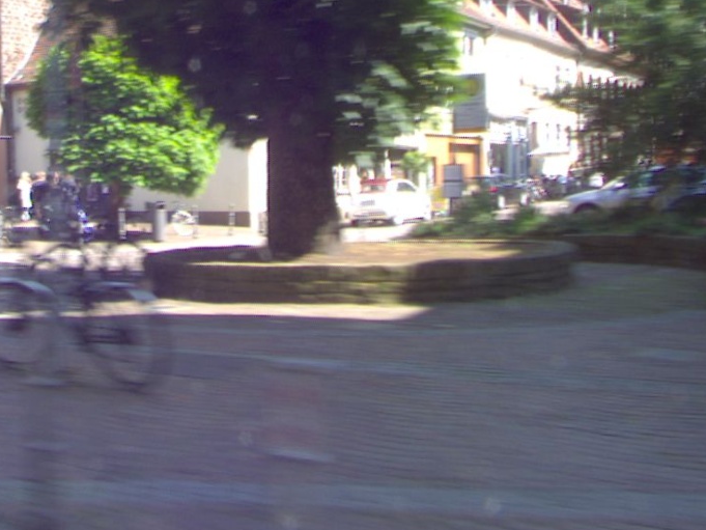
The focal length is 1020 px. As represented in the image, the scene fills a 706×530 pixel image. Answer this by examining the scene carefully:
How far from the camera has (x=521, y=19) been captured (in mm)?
60636

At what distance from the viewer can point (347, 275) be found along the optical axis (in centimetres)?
1117

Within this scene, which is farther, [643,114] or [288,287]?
[643,114]

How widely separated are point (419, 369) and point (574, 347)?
1.50 m

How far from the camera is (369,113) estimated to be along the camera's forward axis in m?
12.8

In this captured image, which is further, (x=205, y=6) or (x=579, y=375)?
(x=205, y=6)

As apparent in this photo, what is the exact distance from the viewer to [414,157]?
38.9 meters

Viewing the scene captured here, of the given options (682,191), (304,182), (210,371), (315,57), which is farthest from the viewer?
(682,191)

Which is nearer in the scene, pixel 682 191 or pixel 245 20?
pixel 245 20

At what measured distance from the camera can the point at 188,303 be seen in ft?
38.0

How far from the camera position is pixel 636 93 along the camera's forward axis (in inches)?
774

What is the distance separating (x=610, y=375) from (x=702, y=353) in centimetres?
122

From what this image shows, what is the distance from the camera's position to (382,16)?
1298 cm

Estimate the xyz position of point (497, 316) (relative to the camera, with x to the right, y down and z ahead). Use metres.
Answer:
(1.34, 0.47, 10.57)

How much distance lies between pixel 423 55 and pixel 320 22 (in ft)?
7.54

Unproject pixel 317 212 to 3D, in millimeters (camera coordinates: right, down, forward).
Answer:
(-478, -654, 13361)

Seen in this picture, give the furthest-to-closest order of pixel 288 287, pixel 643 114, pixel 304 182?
pixel 643 114 > pixel 304 182 > pixel 288 287

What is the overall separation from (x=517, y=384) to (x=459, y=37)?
22.7ft

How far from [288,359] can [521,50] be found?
50.5 m

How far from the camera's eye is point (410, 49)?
42.2ft

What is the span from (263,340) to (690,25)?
1103cm

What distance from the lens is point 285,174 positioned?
13.3 meters

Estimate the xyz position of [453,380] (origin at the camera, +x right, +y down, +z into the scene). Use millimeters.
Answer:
(644, 749, 7368)
